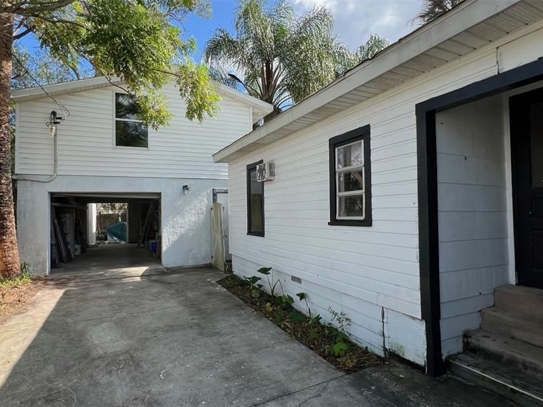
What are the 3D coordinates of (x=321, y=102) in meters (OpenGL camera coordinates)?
(0.56, 1.18, -3.76)

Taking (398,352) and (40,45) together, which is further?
(40,45)

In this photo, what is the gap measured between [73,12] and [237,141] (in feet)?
15.6

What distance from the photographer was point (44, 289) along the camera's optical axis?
601cm

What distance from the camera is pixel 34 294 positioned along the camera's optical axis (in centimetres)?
555

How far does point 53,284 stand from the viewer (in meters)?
6.40

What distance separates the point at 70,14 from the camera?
636 cm

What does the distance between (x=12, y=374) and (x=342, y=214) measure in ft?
12.8

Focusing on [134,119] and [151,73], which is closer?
[151,73]

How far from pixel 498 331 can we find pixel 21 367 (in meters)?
4.68

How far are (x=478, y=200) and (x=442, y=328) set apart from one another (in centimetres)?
131

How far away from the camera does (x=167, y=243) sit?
8378mm

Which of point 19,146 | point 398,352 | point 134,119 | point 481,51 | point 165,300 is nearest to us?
point 481,51

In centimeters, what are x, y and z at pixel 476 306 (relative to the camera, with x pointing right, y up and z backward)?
(198, -101, -327)

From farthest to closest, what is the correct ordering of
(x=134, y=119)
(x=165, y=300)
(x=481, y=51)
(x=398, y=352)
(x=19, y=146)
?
(x=134, y=119) → (x=19, y=146) → (x=165, y=300) → (x=398, y=352) → (x=481, y=51)

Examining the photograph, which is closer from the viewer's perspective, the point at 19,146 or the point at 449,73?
the point at 449,73

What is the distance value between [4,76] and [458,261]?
8440 millimetres

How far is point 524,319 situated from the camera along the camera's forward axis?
3.02 m

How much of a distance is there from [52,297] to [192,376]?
13.6 feet

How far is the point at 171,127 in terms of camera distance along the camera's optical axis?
8.57 metres

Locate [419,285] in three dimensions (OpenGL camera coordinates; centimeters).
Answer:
(132, -74, -298)

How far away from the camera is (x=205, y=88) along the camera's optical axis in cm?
731

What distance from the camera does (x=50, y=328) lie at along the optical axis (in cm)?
395
